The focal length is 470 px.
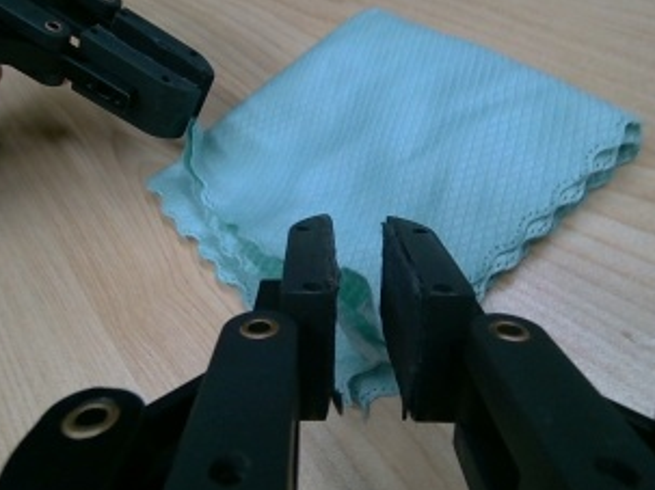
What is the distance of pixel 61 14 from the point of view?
0.555ft

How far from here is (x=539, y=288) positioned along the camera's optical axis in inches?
5.14

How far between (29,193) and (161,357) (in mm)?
117

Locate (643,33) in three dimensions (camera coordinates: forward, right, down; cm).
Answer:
(17.7, 11.9, -8.0)

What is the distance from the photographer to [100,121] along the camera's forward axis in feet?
0.74

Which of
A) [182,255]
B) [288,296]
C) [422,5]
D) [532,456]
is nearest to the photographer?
[532,456]

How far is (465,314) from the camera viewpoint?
74 mm

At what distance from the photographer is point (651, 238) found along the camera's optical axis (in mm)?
131

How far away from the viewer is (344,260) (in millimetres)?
139

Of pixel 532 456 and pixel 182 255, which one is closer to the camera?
pixel 532 456

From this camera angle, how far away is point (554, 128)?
15.4 cm

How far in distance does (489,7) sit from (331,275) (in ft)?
0.60

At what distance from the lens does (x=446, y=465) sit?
0.365 ft

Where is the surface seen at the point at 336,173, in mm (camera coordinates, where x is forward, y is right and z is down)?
(166, 3, -25)

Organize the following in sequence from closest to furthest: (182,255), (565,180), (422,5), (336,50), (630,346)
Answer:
1. (630,346)
2. (565,180)
3. (182,255)
4. (336,50)
5. (422,5)

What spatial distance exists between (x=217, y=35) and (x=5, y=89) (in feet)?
0.43

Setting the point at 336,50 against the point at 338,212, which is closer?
the point at 338,212

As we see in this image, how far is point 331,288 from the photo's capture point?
0.245ft

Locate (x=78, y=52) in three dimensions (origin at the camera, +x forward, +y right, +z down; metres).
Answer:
(0.154, -0.083, -0.064)

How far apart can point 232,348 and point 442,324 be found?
32mm

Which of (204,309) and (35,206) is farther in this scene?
(35,206)

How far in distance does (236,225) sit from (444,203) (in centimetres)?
7.1

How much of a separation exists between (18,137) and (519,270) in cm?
24.1
